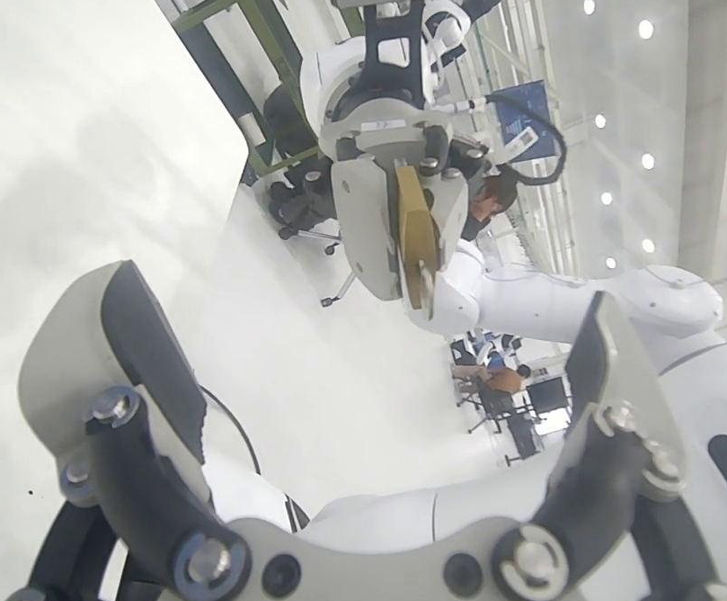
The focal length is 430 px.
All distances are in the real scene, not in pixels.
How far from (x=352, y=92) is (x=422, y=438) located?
361.4 centimetres

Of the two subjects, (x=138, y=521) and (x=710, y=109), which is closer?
(x=138, y=521)

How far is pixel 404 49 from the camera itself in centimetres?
25.0

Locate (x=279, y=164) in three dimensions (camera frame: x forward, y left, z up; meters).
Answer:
(1.890, 0.376, 0.603)

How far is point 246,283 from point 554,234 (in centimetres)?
448.0

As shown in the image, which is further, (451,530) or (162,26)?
(162,26)

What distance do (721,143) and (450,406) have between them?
12.581ft

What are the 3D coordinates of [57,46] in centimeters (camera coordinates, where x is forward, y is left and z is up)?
(34.9, 26.0, 21.4)

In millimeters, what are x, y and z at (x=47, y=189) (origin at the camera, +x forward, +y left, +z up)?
(306, 227, 79)

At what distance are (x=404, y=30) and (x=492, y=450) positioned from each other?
217.71 inches

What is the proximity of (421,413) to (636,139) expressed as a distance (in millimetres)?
3761

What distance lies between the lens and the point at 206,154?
53.5cm

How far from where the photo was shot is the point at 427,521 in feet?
1.439

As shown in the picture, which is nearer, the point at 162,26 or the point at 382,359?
the point at 162,26

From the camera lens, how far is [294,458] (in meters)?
1.686

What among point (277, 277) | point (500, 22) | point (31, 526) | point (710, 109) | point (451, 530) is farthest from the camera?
point (500, 22)

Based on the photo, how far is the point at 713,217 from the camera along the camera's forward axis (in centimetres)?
403.2

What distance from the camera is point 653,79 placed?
3.872 metres

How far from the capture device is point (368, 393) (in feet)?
8.904

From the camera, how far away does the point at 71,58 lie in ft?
1.184

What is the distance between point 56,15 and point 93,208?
0.602ft

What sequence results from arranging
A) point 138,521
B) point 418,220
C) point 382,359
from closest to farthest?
1. point 138,521
2. point 418,220
3. point 382,359

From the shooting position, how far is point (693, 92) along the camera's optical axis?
3642 millimetres
